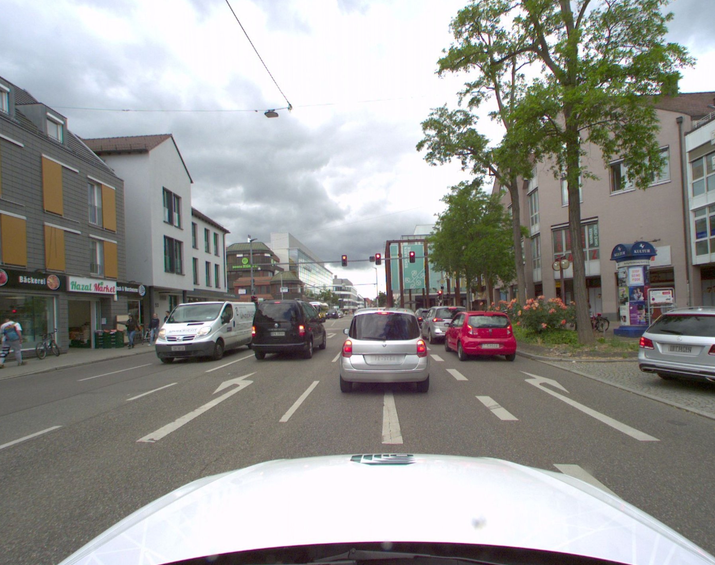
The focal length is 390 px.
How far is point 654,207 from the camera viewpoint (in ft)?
77.4

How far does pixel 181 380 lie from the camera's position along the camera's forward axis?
8.59 m

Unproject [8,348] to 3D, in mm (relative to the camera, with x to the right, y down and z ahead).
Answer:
(-11494, 2182, 13225)

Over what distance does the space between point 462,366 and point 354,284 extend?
183ft

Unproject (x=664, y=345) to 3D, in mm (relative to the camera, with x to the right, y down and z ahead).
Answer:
(5580, 1126, 6649)

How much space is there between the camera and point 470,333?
431 inches

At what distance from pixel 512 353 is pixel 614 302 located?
63.2 ft

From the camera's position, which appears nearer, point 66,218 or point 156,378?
point 156,378

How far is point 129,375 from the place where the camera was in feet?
33.5

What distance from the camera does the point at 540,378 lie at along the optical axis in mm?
8067

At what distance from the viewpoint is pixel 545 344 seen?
41.9ft

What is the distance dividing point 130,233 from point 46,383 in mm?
16958

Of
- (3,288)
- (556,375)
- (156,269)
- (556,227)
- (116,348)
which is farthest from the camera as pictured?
(556,227)

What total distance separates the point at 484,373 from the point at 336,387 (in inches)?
145

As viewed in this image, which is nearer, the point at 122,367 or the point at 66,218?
the point at 122,367

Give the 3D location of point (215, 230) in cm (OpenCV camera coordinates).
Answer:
(-1426, -508, 4017)

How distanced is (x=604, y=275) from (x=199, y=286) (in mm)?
32943

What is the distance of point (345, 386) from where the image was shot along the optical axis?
7021 millimetres

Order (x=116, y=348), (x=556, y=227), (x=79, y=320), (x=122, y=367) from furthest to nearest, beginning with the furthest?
(x=556, y=227), (x=79, y=320), (x=116, y=348), (x=122, y=367)

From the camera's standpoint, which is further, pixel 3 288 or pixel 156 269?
pixel 156 269

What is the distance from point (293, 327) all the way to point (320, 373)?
8.00ft

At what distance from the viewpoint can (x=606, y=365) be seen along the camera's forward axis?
9204 mm

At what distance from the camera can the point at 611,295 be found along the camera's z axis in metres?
25.3
